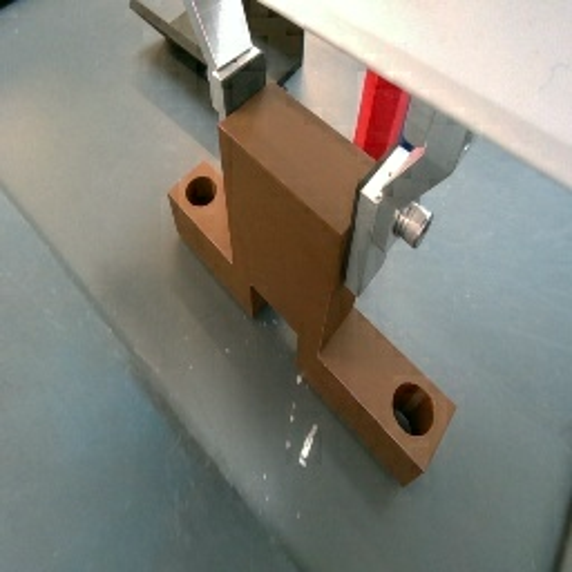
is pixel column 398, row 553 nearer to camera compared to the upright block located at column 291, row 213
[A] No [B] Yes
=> [A] No
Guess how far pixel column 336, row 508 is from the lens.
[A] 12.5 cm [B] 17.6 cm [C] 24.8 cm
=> [B] 17.6 cm
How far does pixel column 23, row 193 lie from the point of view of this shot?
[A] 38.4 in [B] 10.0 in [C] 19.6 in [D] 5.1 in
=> [B] 10.0 in
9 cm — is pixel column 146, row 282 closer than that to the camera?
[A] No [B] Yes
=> [A] No
